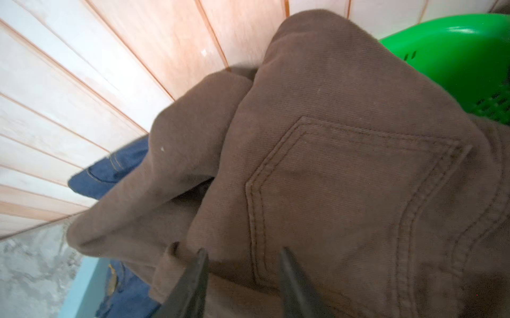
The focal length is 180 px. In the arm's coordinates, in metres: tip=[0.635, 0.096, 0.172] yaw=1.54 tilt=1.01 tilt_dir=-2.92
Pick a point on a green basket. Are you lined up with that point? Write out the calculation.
Green basket: at (441, 40)
Going straight down, the gripper lands at: (253, 257)
Gap right in the image ≈ 0.179 m
Gap up in the image ≈ 0.167 m
Image right, in the arm's axes = (cos(yaw), sin(yaw)) = (cos(1.54), sin(1.54)) = (0.031, 1.000)
Image up, in the arm's axes = (-sin(yaw), cos(yaw)) = (-1.000, 0.031)
Move = gap right × image right + gap up × image up = 0.179 × (0.031, 1.000) + 0.167 × (-1.000, 0.031) = (-0.161, 0.184) m
New position = tip + move = (0.635, 0.096) + (-0.161, 0.184) = (0.474, 0.280) m
Distance to move = √((-0.161)² + 0.184²) = 0.244 m
Lined up (within 0.02 m)? 0.244 ≥ 0.02, so no
